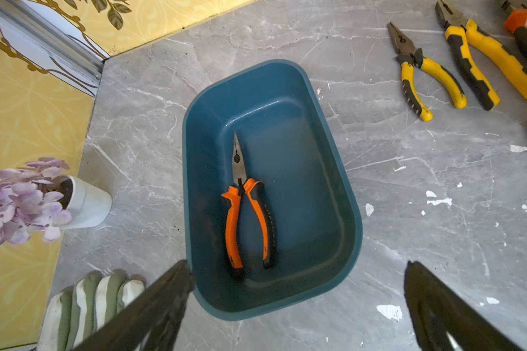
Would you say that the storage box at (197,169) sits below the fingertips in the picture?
No.

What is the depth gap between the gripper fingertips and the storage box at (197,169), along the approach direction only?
Looks like 158 millimeters.

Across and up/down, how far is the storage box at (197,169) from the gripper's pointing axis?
It's 115 millimeters to the left and 48 millimeters down in the gripper's frame.

